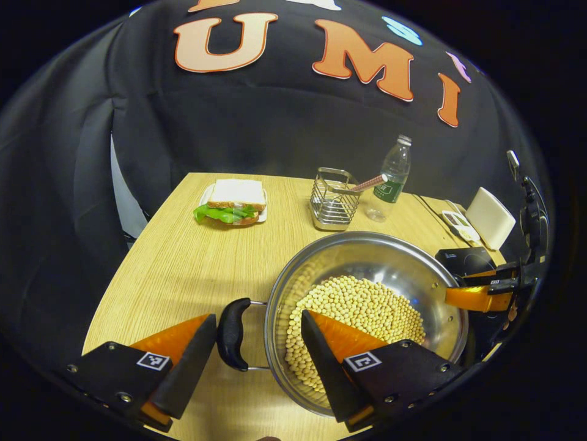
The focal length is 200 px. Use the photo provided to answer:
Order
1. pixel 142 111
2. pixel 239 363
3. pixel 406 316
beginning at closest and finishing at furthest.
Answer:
pixel 239 363 < pixel 406 316 < pixel 142 111

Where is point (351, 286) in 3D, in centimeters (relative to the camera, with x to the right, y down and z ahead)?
(8.8, 10.7, 26.1)

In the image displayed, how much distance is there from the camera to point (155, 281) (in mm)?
212

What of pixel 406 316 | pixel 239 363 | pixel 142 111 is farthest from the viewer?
pixel 142 111

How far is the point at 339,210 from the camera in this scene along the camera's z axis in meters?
0.375

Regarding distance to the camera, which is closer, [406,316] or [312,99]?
[406,316]

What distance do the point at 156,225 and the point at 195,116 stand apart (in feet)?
1.362

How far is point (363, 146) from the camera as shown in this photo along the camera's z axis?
0.586 meters

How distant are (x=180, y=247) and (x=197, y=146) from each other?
43.7 cm

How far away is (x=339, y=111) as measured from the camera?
0.490 m

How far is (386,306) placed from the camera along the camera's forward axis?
239 mm

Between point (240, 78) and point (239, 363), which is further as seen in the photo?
point (240, 78)

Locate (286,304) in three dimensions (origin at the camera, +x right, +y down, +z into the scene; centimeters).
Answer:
(-0.4, 10.3, 19.7)

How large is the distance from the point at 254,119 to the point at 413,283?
59.5cm

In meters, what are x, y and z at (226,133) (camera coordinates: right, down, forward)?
(-0.194, -0.308, 0.522)

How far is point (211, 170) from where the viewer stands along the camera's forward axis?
60.9 cm

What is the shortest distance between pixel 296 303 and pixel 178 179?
64.9 cm

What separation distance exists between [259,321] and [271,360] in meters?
0.111

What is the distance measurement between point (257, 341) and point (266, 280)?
0.100 metres

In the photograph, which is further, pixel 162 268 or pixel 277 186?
pixel 277 186

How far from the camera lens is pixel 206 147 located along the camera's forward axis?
0.549 metres

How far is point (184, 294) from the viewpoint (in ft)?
0.689

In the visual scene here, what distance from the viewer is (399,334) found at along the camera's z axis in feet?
0.653
